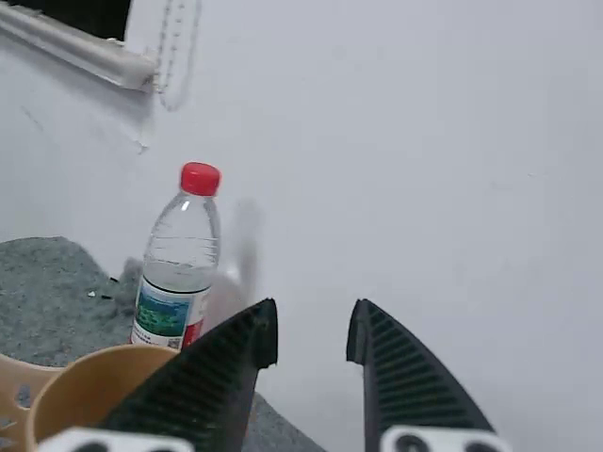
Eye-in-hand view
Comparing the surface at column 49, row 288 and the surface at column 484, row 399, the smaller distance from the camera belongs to the surface at column 484, row 399.
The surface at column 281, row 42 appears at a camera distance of 37 cm.
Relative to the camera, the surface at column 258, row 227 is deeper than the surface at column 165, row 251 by 8 cm.
